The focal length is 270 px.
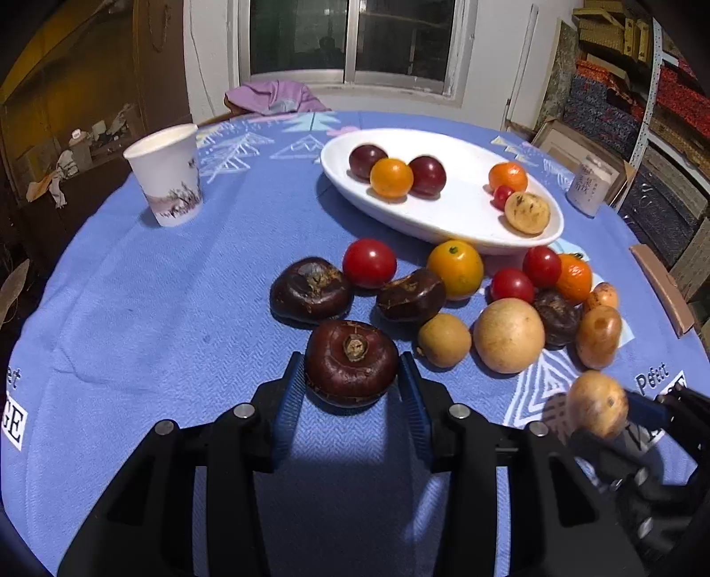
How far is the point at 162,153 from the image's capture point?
0.16 metres

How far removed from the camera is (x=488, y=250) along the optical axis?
17.0 cm

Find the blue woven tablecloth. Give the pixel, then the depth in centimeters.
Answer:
[155,319], 14.5 centimeters

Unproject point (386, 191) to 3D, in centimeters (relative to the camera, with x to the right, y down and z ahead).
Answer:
(3.0, -8.6, 22.0)

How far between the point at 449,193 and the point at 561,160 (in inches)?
52.46

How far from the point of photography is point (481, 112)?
44.01 inches

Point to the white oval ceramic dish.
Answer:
[437, 221]

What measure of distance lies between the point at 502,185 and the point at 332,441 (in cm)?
27.6

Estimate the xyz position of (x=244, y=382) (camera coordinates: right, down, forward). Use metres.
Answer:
(-0.054, 0.046, 0.127)

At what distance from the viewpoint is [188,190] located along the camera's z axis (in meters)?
0.20

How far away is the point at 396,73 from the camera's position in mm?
1061

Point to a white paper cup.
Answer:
(166, 175)

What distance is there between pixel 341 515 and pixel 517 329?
12.4 cm

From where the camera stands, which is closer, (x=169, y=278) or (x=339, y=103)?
(x=169, y=278)

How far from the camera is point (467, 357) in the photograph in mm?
145

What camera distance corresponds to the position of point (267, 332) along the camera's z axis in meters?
0.15

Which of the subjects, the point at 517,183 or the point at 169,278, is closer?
the point at 169,278

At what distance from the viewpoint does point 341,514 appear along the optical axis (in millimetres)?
89

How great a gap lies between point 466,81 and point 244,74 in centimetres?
113.2

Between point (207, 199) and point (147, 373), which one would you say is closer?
point (147, 373)
